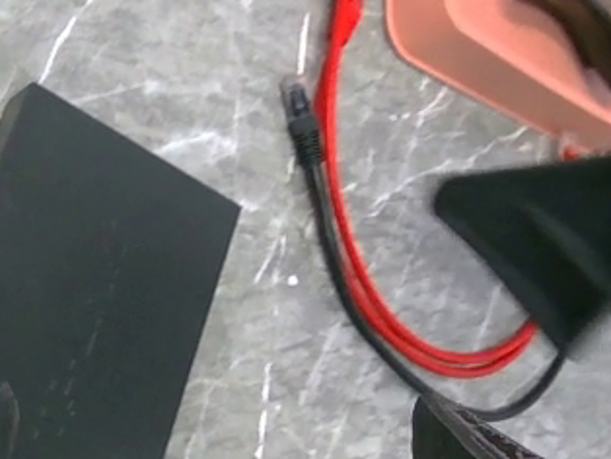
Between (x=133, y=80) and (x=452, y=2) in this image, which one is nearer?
(x=133, y=80)

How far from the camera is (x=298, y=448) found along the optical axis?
1.171 feet

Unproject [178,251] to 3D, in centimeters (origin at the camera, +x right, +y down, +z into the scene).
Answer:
(-5.0, 0.9, 29.9)

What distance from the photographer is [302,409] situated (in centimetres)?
36.2

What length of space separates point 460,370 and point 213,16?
23.5 centimetres

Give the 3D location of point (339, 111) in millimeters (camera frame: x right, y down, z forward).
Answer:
(17, -60, 407)

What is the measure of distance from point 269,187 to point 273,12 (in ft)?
0.288

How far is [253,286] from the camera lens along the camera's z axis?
35.3 cm

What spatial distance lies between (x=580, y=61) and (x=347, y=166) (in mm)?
227

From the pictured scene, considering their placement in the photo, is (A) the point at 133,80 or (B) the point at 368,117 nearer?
(A) the point at 133,80

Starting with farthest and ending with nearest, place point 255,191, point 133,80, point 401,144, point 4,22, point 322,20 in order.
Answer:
point 401,144 > point 322,20 > point 255,191 > point 133,80 > point 4,22

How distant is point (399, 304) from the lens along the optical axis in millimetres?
418

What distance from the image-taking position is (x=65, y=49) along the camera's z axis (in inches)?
12.10

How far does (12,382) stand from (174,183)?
3.94 inches

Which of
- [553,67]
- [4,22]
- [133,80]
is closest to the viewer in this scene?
[4,22]

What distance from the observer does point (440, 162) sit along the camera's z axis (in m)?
0.458

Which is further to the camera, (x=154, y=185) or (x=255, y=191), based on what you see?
(x=255, y=191)

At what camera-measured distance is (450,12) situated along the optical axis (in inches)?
16.40

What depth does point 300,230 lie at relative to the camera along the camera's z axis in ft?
1.239

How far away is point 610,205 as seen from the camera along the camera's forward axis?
0.239 meters

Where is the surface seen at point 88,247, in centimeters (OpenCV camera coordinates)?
(-7.9, 0.7, 27.3)

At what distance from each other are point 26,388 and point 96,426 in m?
0.030

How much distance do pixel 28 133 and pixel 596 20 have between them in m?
0.376
